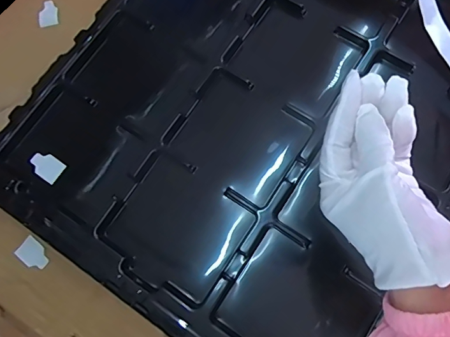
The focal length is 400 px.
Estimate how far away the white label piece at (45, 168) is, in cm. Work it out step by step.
Edges: (32, 155), (59, 176)
Actual size ≈ 2.7 cm
Size in pixels = √((59 - 32)² + (176 - 155)²) = 34 px
Distance from the camera = focal length × actual size / size in pixels = 400 × 2.7 / 34 = 31.8 cm
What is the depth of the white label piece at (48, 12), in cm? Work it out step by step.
Edges: (48, 0), (48, 27)
Actual size ≈ 2.6 cm
Size in pixels = 27 - 0 = 27 px
Distance from the camera = focal length × actual size / size in pixels = 400 × 2.6 / 27 = 38.5 cm
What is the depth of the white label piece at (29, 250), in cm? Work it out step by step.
Edges: (20, 244), (46, 266)
Actual size ≈ 2.7 cm
Size in pixels = √((46 - 20)² + (266 - 244)²) = 34 px
Distance from the camera = focal length × actual size / size in pixels = 400 × 2.7 / 34 = 31.8 cm
